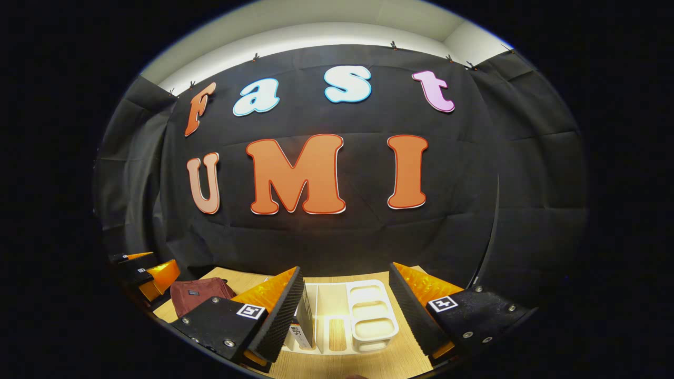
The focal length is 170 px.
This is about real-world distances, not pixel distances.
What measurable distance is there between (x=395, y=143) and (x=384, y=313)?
1.962 ft

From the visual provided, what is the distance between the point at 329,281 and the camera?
0.668 m

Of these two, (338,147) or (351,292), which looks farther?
(338,147)

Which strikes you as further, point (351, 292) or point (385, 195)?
point (385, 195)

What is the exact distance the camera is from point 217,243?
0.633 m

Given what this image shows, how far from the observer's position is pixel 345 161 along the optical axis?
0.571 m

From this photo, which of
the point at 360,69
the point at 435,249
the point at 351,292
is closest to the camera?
the point at 351,292

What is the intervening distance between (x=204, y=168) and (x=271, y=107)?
414 mm

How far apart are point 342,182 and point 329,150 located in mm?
131

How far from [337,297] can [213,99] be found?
1.037 m

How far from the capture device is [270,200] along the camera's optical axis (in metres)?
0.593

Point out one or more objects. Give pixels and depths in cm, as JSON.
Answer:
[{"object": "white bookshelf", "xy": [368, 316], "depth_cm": 30.0}]

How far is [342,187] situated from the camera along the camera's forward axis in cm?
58.9

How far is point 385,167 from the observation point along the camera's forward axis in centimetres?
57.9

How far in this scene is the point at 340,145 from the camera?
556 millimetres

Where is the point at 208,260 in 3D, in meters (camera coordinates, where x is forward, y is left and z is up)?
(0.633, 0.679, -0.396)

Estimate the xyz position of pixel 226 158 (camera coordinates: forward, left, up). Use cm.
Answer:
(55.9, 44.6, 16.0)

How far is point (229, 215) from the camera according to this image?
24.09 inches
